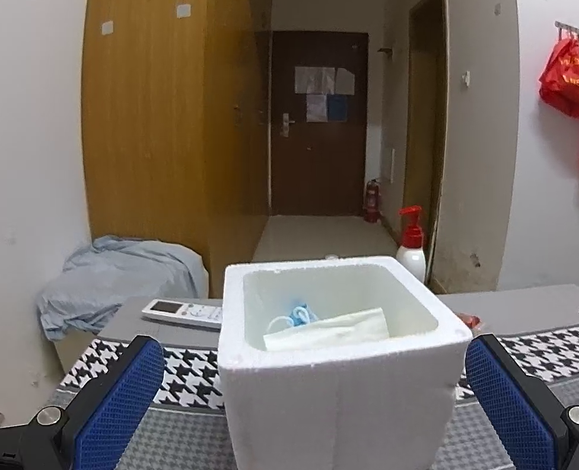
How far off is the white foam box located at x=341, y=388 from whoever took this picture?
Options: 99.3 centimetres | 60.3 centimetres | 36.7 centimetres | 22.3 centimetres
22.3 centimetres
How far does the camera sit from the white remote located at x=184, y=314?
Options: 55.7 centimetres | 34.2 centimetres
55.7 centimetres
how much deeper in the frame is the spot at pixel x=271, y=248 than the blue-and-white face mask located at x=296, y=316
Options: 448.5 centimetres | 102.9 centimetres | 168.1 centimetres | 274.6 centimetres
274.6 centimetres
